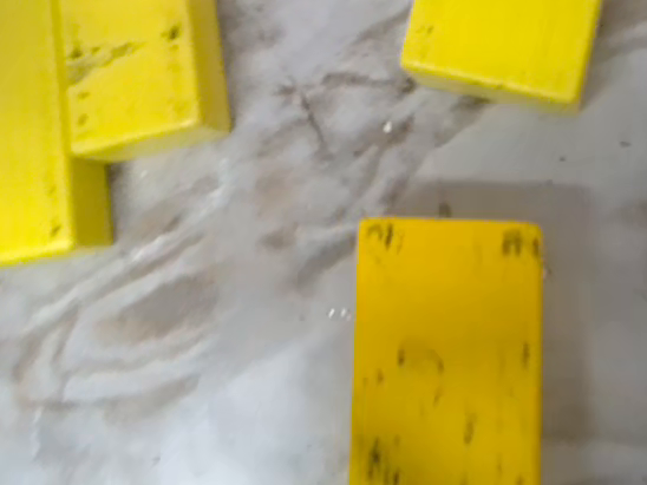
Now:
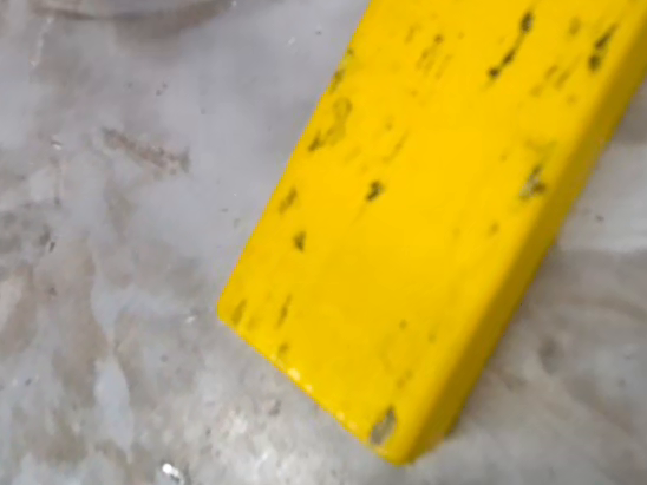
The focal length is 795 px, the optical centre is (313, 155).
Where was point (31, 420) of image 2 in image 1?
out of view
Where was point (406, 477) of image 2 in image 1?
out of view
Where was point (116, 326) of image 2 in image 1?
out of view
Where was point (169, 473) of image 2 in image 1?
out of view
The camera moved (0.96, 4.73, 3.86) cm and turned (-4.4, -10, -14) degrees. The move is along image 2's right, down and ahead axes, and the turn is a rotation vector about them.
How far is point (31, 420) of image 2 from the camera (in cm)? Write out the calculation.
Same point in image 1: out of view, so can't triangulate
Depth ≈ 12.9 cm
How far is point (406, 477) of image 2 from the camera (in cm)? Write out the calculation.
Same point in image 1: out of view, so can't triangulate
Depth ≈ 9.9 cm
